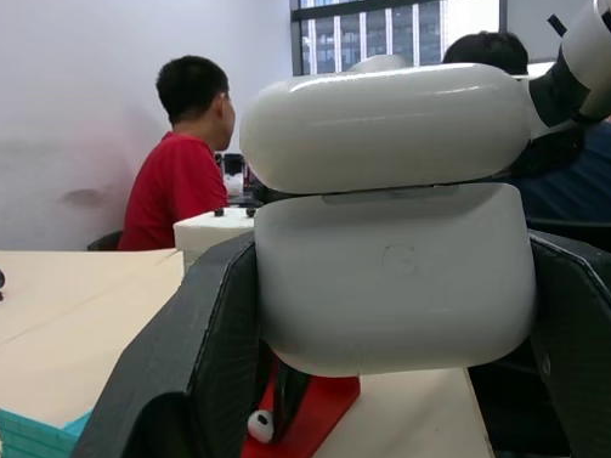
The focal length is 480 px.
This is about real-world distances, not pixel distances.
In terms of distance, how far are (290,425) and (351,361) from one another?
20.0 cm

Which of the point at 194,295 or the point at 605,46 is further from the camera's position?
the point at 605,46

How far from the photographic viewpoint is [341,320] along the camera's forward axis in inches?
3.26

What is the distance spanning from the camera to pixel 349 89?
7.9 cm

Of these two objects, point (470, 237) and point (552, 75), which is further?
point (552, 75)

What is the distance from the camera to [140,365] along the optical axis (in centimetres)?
6.3

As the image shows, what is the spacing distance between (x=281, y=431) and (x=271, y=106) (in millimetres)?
226

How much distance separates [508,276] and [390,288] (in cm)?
2.1

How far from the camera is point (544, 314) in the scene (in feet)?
0.276

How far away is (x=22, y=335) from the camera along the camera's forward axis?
471 millimetres

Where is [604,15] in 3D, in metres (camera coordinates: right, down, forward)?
(0.176, -0.126, 0.265)

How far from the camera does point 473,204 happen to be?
0.084m

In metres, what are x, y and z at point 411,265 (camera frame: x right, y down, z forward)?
(0.018, 0.006, 0.083)

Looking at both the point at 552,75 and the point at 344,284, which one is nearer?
the point at 344,284

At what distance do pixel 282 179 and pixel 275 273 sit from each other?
0.057 feet

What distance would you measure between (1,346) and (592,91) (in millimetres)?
520

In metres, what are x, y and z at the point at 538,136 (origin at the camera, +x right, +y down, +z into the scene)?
(0.172, -0.068, 0.341)

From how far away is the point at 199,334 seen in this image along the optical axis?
0.215ft

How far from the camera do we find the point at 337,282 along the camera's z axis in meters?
0.084

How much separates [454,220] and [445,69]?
2.7 centimetres

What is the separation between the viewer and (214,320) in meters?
0.069
